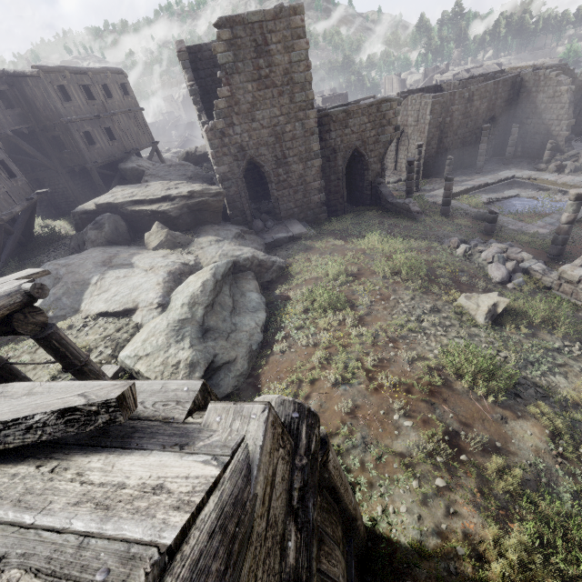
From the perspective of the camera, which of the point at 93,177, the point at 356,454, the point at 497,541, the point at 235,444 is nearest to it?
the point at 235,444

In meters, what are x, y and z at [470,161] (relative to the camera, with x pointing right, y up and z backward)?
(18.45, 13.31, -29.89)

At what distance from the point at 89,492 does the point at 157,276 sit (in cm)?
986

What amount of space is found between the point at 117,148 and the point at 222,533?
29.0 meters

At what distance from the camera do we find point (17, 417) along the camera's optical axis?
1414 millimetres

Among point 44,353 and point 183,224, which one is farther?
point 183,224

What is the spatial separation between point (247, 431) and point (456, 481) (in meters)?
5.30

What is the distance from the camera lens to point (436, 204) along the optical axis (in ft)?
73.7

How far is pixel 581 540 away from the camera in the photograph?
4.36 meters

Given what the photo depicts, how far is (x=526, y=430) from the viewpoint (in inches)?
237

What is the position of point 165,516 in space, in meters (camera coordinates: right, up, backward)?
(-0.44, -0.79, -1.01)

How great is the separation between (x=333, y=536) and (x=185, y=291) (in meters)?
8.05

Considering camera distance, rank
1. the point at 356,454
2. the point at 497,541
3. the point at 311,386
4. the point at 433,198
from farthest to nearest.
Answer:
1. the point at 433,198
2. the point at 311,386
3. the point at 356,454
4. the point at 497,541

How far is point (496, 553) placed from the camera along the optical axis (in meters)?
4.01

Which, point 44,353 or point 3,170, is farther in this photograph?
point 3,170

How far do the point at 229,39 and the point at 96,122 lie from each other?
47.7ft

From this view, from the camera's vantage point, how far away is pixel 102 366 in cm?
694

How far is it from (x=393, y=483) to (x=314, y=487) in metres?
4.24

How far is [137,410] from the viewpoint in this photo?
1.84 metres

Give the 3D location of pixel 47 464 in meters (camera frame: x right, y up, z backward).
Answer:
(-1.14, -0.82, -1.37)

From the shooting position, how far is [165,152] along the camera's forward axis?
158 ft

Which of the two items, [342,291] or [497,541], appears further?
[342,291]

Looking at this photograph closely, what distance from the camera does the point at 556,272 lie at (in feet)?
38.0
